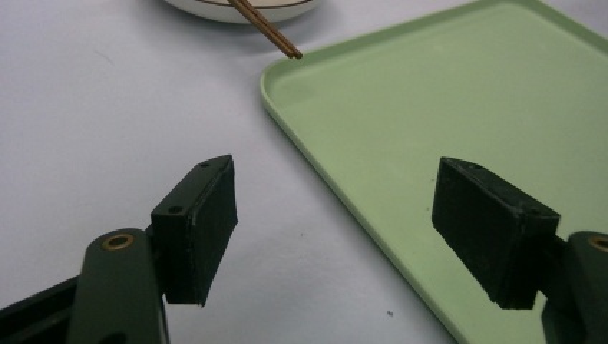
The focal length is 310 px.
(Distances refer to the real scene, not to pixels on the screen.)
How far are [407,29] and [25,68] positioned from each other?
30.3 cm

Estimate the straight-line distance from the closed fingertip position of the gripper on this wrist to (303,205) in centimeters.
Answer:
6.9

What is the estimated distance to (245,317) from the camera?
0.141m

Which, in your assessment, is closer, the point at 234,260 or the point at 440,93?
the point at 234,260

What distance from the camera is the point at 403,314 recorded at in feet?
0.499

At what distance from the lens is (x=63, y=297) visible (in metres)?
0.062

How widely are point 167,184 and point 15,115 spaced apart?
4.08 inches

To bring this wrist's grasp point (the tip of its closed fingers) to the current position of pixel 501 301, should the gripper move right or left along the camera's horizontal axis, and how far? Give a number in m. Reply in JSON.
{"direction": "right", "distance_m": 0.038}

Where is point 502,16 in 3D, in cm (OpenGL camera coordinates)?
(22.7, 17.9, -35.4)

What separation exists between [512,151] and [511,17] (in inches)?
8.81

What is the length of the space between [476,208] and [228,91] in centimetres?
18.2

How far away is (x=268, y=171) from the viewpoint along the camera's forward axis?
187 millimetres

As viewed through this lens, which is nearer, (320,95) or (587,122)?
(320,95)

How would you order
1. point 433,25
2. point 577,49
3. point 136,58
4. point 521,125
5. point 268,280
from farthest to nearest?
point 577,49 → point 433,25 → point 521,125 → point 136,58 → point 268,280

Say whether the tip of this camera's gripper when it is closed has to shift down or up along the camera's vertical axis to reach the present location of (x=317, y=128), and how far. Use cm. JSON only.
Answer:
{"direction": "up", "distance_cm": 3.1}

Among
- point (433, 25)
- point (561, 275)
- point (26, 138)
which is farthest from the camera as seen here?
point (433, 25)

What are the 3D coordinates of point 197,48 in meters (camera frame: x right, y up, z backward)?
(-0.083, 0.097, -0.241)

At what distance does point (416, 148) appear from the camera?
0.211 metres

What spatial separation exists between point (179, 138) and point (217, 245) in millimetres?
125

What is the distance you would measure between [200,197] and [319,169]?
0.115 meters

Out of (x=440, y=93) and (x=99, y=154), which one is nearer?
(x=99, y=154)

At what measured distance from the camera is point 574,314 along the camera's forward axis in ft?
0.199

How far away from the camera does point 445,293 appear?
6.13 inches

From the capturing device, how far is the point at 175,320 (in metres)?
0.136

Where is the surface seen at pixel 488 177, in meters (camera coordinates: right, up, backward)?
(0.051, -0.001, -0.087)

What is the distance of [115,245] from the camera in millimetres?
68

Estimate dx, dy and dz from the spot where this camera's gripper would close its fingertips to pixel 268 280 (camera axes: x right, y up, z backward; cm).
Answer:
(-2.7, -5.1, -4.0)
